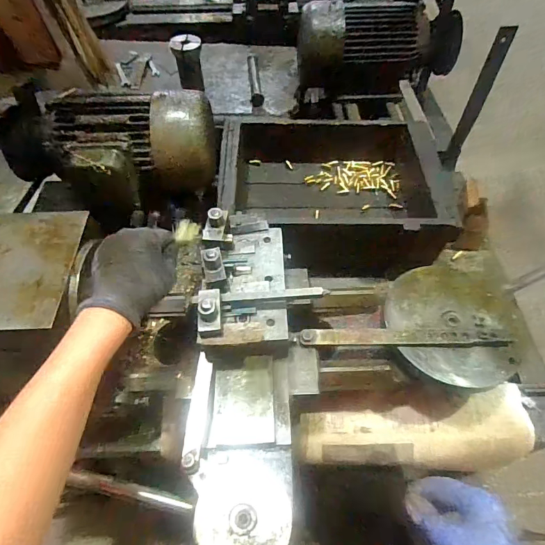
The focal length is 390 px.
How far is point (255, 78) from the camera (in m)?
0.913
